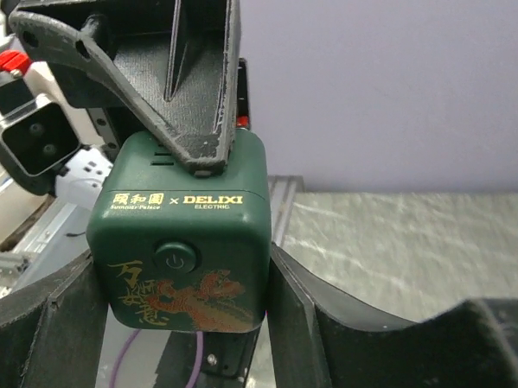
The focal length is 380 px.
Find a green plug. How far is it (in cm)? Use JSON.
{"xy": [184, 207], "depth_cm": 11.0}
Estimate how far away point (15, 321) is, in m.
0.075
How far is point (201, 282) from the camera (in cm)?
12.0
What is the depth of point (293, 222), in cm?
65.6
